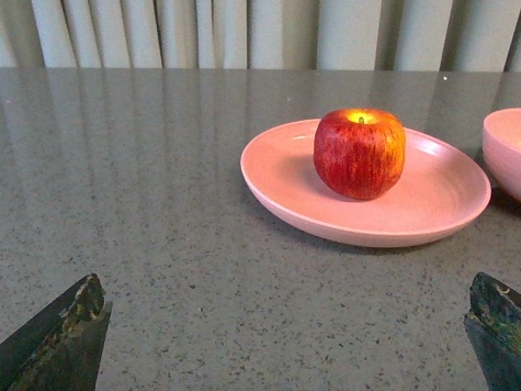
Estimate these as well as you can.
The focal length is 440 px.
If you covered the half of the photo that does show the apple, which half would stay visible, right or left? left
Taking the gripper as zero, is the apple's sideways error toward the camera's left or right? right
